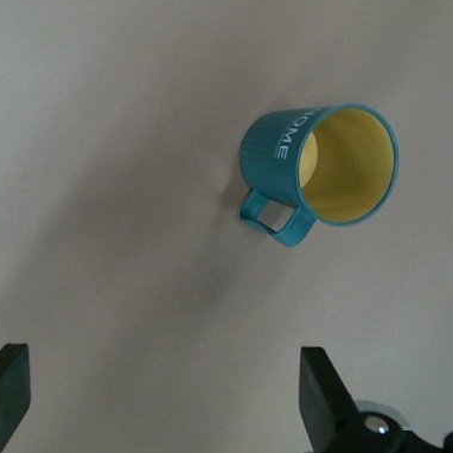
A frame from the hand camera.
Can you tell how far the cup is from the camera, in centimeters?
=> 38.4 centimeters
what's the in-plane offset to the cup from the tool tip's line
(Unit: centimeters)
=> right: 11.8 centimeters, up: 5.9 centimeters
